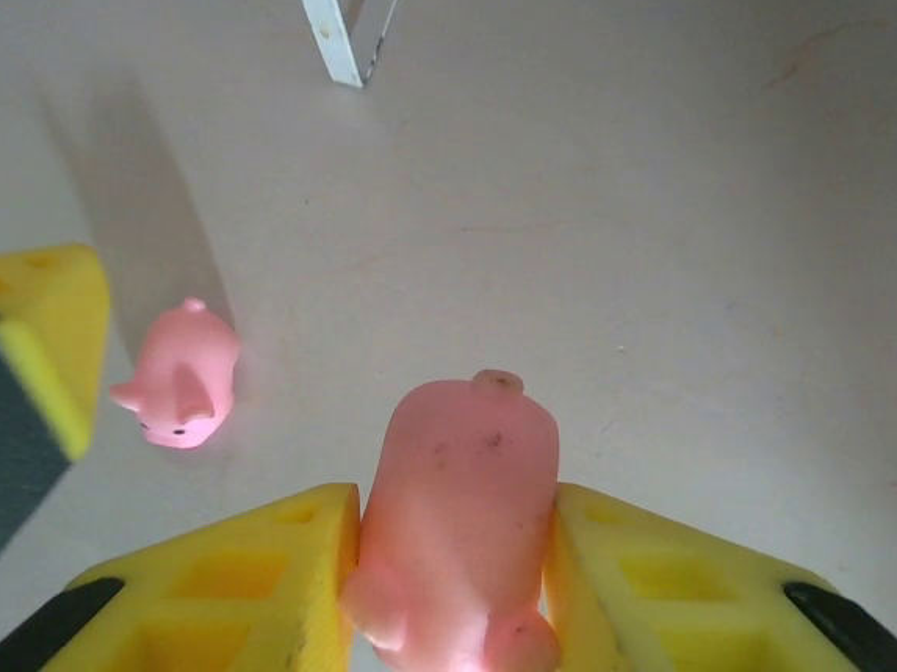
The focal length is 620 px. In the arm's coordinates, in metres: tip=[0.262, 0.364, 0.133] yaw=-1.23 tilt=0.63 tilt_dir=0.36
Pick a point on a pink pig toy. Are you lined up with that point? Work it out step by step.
Pink pig toy: pixel (456, 486)
Where the gripper would land, going straight down: (453, 516)
Offset right in the image ~ 0.000 m
Offset up in the image ~ 0.005 m
Image right, in the arm's axes = (cos(yaw), sin(yaw)) = (cos(-1.23), sin(-1.23)) = (0.334, -0.942)
Image up, in the arm's axes = (-sin(yaw), cos(yaw)) = (0.942, 0.334)
Move = offset right * image right + offset up * image up = 0.000 * (0.334, -0.942) + 0.005 * (0.942, 0.334) = (0.005, 0.002) m
Goal = tip + move = (0.262, 0.364) + (0.005, 0.002) = (0.267, 0.366) m
Length of the move = sqrt(0.005**2 + 0.002**2) = 0.005 m
Lined up (within 0.02 m)? 0.005 < 0.02, so yes
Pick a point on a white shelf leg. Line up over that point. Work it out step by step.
White shelf leg: pixel (324, 7)
Where the gripper would land, going straight down: (453, 516)
Offset right in the image ~ -0.039 m
Offset up in the image ~ 0.129 m
Image right, in the arm's axes = (cos(yaw), sin(yaw)) = (cos(-1.23), sin(-1.23)) = (0.334, -0.942)
Image up, in the arm's axes = (-sin(yaw), cos(yaw)) = (0.942, 0.334)
Move = offset right * image right + offset up * image up = -0.039 * (0.334, -0.942) + 0.129 * (0.942, 0.334) = (0.108, 0.080) m
Goal = tip + move = (0.262, 0.364) + (0.108, 0.080) = (0.370, 0.444) m
Length of the move = sqrt(0.108**2 + 0.080**2) = 0.134 m
Lined up before the move (within 0.02 m)? 0.134 >= 0.02, so no
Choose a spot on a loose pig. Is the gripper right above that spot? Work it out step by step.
Loose pig: pixel (176, 378)
Where the gripper would land, going straight down: (453, 516)
Offset right in the image ~ -0.086 m
Offset up in the image ~ 0.023 m
Image right, in the arm's axes = (cos(yaw), sin(yaw)) = (cos(-1.23), sin(-1.23)) = (0.334, -0.942)
Image up, in the arm's axes = (-sin(yaw), cos(yaw)) = (0.942, 0.334)
Move = offset right * image right + offset up * image up = -0.086 * (0.334, -0.942) + 0.023 * (0.942, 0.334) = (-0.007, 0.089) m
Goal = tip + move = (0.262, 0.364) + (-0.007, 0.089) = (0.255, 0.453) m
Length of the move = sqrt((-0.007)**2 + 0.089**2) = 0.089 m
Lined up (within 0.02 m)? 0.089 >= 0.02, so no
